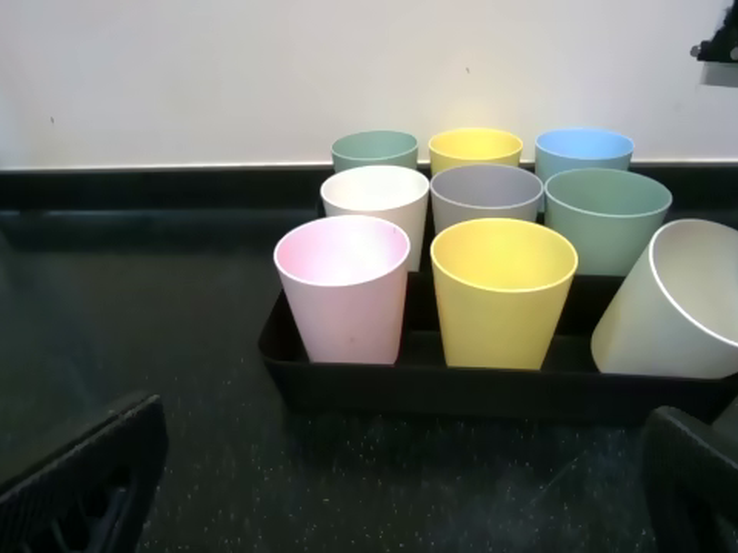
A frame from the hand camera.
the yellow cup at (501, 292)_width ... 6.4 centimeters
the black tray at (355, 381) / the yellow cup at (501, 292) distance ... 9.4 centimeters
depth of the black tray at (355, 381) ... 27.0 centimeters
